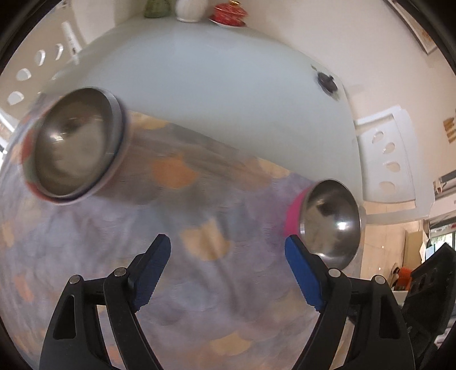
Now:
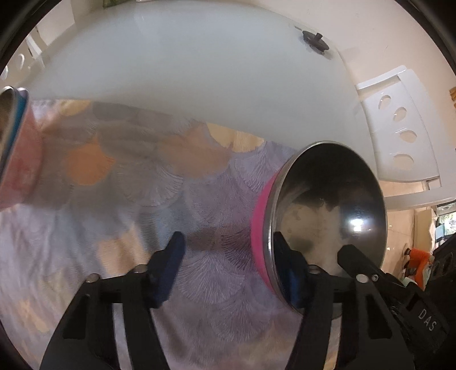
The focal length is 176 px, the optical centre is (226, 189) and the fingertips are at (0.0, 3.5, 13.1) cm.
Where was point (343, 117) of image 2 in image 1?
[341, 151]
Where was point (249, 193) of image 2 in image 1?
[281, 205]
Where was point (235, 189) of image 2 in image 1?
[273, 201]
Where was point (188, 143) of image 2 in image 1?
[246, 169]
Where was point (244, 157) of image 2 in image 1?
[279, 182]
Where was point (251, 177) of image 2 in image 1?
[282, 195]
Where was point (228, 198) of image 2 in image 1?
[269, 206]
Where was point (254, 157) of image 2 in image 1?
[284, 182]
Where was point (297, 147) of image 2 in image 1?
[309, 177]
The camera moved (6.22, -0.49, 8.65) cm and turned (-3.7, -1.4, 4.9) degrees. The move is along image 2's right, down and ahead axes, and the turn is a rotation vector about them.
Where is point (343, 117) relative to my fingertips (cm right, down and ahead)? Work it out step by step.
Match in image 1: (341, 151)
Lens distortion: too large to triangulate
Depth ≈ 21.0 cm
Right of the camera ≈ 18.2 cm
Down from the camera ≈ -11.3 cm
Offset = (right, down, depth) - fingertips = (18.2, -11.3, 21.0) - (0.0, 3.5, 13.1) = (18.2, -14.8, 7.9) cm
If I closed now, would that point be between the fingertips? no
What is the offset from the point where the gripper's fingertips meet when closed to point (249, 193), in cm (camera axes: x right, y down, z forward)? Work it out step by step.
Match in image 1: (281, 205)
Lens distortion: small
With the camera's turn undone = (281, 205) rotated by (3.7, 1.4, -4.9) degrees = (286, 189)
Parallax in x = 286 - 249 = 37 px
Pixels from centre = 286 - 226 = 60 px
Depth = (focal length × move right - pixels from centre × move ahead) / parallax = (176 × 6.22 - 60 × 8.65) / 37 = (1094.72 - 519) / 37 = 575.72 / 37 = 15.6 cm
Right of the camera = (x - centre x) × depth / focal length = (249 - 226) × 15.6 / 176 = 2.0 cm
Down from the camera = (y - centre y) × depth / focal length = (193 - 189) × 15.6 / 176 = 0.4 cm
Offset = (right, down, depth) - fingertips = (2.0, 0.4, 15.6) - (0.0, 3.5, 13.1) = (2.0, -3.1, 2.5) cm
If I closed now, would that point be between the fingertips? no
